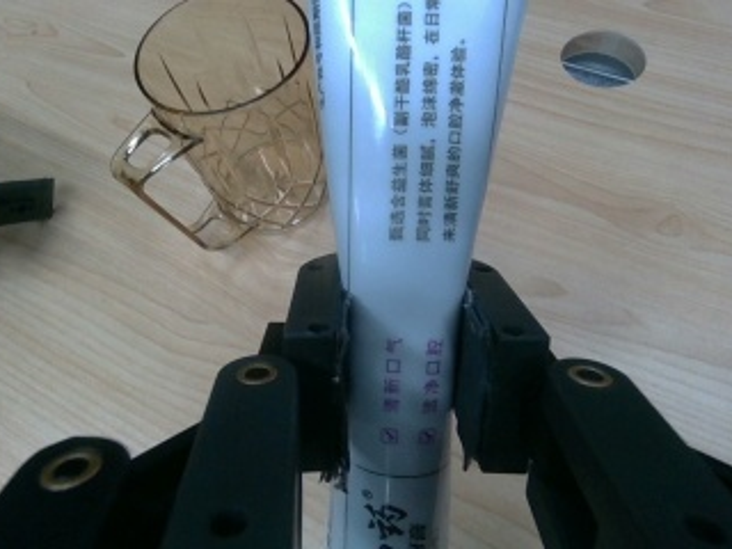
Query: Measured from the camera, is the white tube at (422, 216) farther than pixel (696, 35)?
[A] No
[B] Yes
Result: A
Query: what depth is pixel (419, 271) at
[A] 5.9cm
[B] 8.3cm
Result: B
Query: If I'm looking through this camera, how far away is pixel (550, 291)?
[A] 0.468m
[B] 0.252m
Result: B
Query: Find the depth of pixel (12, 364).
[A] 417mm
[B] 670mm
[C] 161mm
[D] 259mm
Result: D
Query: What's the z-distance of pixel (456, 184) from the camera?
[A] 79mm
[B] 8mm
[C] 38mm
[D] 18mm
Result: A
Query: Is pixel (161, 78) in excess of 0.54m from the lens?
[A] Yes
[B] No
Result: B
